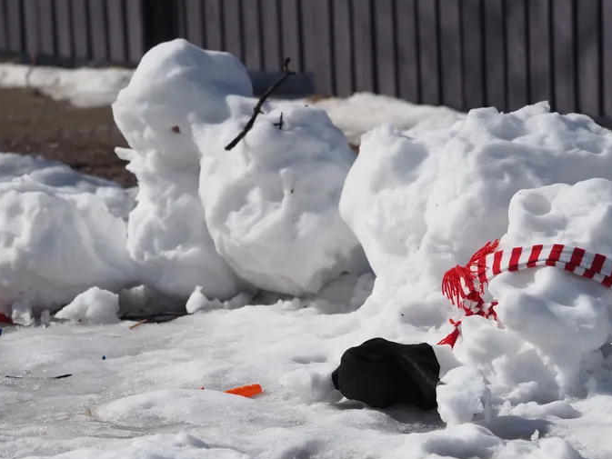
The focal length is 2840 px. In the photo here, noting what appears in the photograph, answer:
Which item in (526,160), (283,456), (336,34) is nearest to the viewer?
(283,456)

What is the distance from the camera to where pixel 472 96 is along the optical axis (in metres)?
16.7

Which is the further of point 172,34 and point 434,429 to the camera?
point 172,34

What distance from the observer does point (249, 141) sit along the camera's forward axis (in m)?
10.3

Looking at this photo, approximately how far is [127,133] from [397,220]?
1892mm

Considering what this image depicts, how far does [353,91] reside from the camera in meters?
18.1

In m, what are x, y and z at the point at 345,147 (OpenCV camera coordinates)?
(0.15, -0.31, 10.68)

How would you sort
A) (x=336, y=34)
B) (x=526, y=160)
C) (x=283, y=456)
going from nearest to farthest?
(x=283, y=456) → (x=526, y=160) → (x=336, y=34)

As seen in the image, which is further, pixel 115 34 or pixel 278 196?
pixel 115 34

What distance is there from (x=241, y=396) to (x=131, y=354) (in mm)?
1322

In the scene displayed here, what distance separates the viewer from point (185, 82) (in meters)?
10.7

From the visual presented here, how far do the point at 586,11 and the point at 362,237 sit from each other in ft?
19.5

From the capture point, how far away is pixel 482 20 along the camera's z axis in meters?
16.3

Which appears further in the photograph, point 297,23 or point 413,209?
point 297,23

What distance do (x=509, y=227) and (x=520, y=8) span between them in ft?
25.0

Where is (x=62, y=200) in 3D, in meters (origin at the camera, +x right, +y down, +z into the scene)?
(-0.92, -0.11, 10.71)

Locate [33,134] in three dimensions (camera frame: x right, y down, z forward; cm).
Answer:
(-176, -61, 1831)

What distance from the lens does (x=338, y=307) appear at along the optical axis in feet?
33.2

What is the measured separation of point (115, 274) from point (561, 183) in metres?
2.41

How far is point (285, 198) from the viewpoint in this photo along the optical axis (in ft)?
33.4

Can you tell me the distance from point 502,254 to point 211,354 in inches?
56.7

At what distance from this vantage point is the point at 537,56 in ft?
51.8

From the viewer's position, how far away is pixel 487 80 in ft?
53.9
